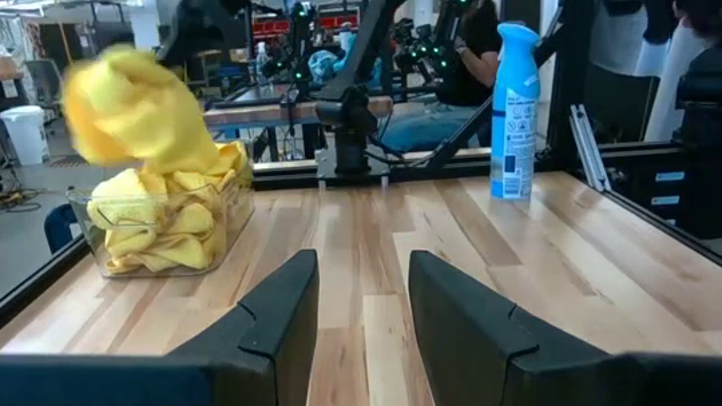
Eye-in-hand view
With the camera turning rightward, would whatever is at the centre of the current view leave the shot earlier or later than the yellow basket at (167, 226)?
later
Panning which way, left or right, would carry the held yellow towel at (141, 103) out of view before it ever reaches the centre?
right
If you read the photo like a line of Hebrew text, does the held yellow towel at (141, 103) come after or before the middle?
after
